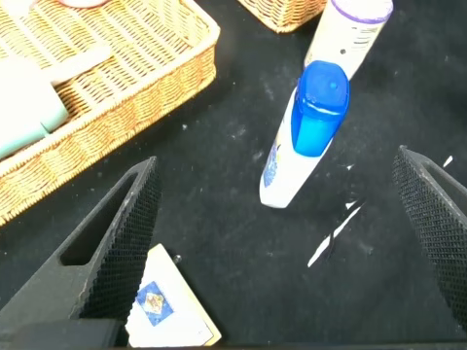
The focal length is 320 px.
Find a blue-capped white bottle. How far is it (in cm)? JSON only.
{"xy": [317, 108], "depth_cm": 18.8}
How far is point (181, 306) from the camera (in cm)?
26.7
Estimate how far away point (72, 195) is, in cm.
30.9
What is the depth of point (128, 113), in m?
0.311
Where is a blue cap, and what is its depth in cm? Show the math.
Location: (323, 88)
Edge pixels: (309, 155), (330, 63)
Size in pixels = √((330 − 309)² + (155 − 63)²) = 94 px
Physical size ≈ 6.0 cm
Depth = focal length × physical size ÷ size in pixels = 320 × 6.0 ÷ 94 = 20.4 cm
